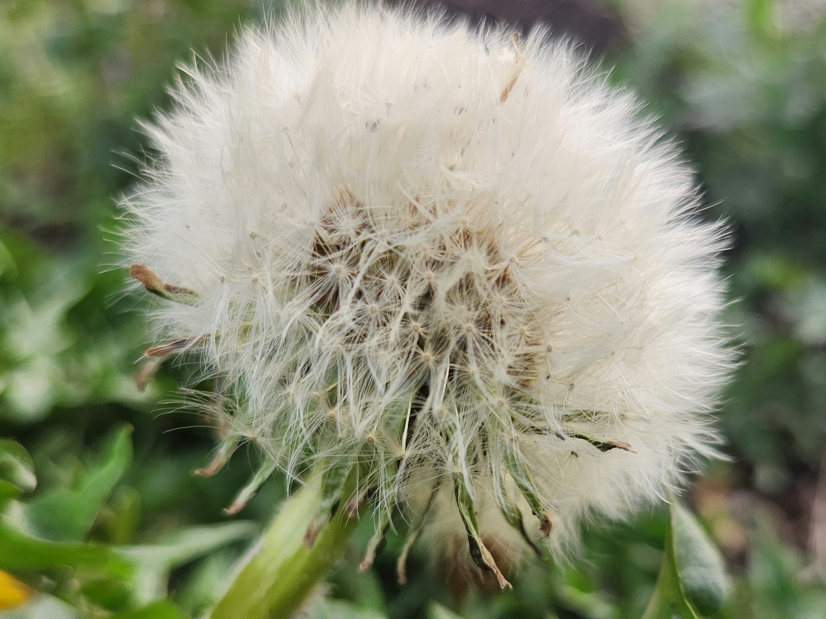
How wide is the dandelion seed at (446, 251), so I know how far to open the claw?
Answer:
5 cm
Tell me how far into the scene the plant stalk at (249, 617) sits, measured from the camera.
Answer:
7 cm
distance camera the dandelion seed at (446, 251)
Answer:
7 cm
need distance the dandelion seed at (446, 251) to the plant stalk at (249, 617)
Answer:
3 cm
